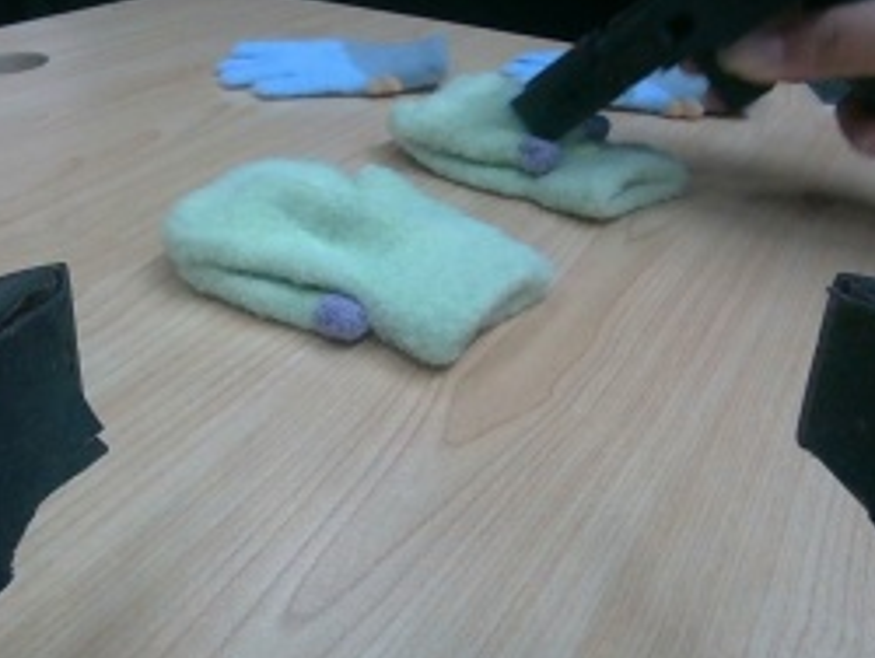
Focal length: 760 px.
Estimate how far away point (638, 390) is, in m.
0.207
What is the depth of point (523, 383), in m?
0.209
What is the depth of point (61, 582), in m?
0.153
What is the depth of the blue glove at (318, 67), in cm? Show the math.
Physical size ≈ 13.0 cm
Opposite edges: (218, 69), (446, 65)
Size in the image = √((446 − 218)² + (69 − 65)²) = 228 px
Distance = focal length × physical size ÷ size in the image = 760 × 13.0 ÷ 228 = 43.3 cm
